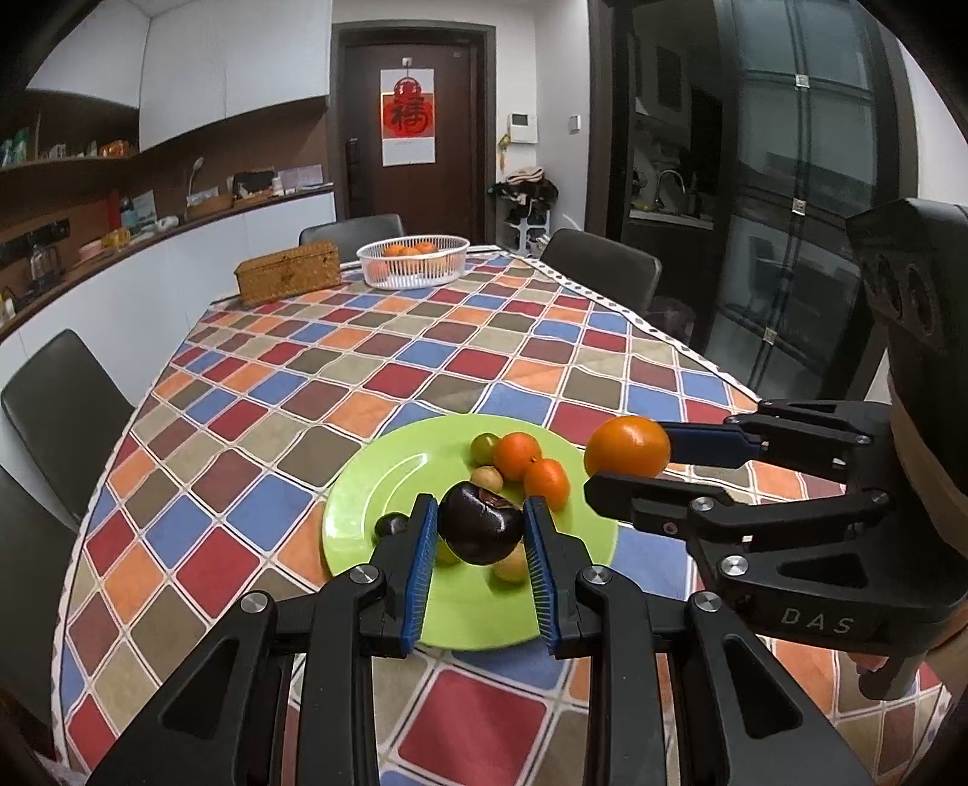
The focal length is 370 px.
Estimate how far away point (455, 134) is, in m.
1.887
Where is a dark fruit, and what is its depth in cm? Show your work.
Position in the image: (482, 528)
Edge pixels: (439, 508), (516, 544)
Size in the image = √((516 − 439)² + (544 − 508)²) = 85 px
True size ≈ 2.8 cm
Depth = focal length × true size ÷ size in the image = 370 × 2.8 ÷ 85 = 12.2 cm
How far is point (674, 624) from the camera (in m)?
0.063
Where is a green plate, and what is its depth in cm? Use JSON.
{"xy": [472, 609], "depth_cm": 21.0}
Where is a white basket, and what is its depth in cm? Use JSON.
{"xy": [435, 268], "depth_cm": 77.9}
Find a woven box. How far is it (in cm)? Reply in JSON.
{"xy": [294, 271], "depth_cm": 74.0}
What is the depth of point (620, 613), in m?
0.064
